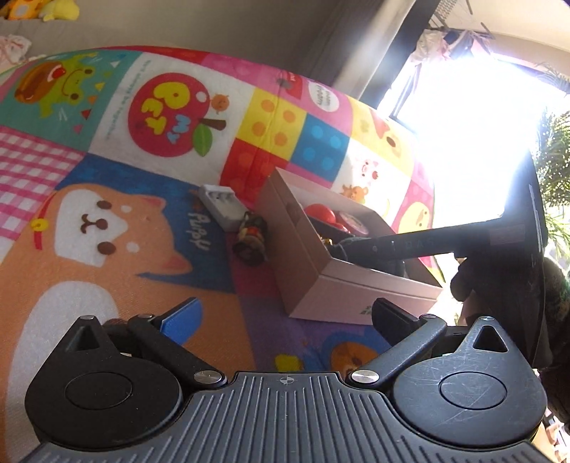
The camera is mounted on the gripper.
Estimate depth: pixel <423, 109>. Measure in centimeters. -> 226.2
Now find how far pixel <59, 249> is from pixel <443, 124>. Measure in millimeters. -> 2928
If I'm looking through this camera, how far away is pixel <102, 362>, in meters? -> 0.057
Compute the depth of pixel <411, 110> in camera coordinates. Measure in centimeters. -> 235.5
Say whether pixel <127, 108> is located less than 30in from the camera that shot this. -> Yes.
